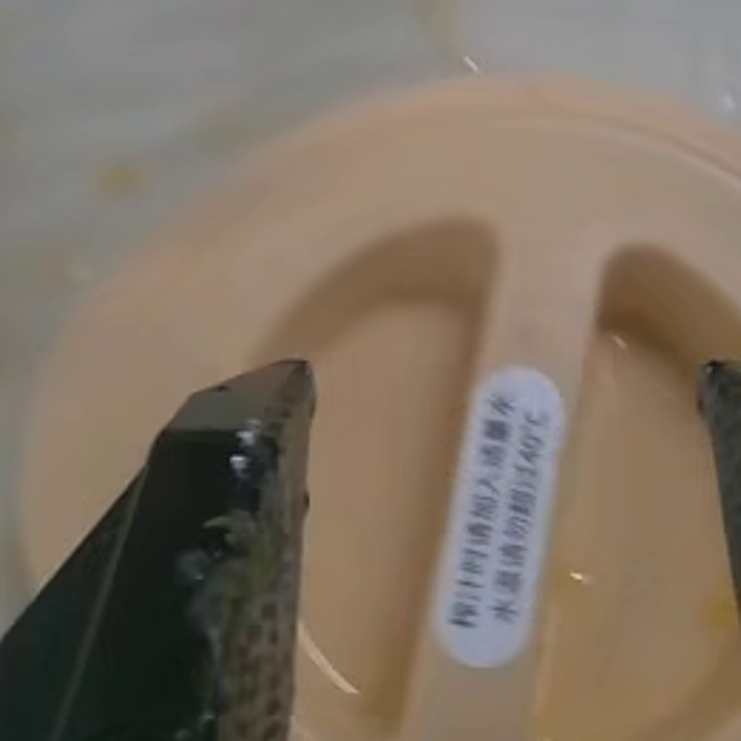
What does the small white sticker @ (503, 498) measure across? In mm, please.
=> 12 mm, roughly.
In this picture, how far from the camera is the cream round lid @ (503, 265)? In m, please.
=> Roughly 0.148 m.
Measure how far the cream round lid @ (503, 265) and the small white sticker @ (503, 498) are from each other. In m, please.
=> Approximately 0.031 m.
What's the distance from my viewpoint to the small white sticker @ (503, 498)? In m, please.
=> Estimated at 0.137 m.
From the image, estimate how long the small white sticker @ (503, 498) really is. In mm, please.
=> Looks like 37 mm.
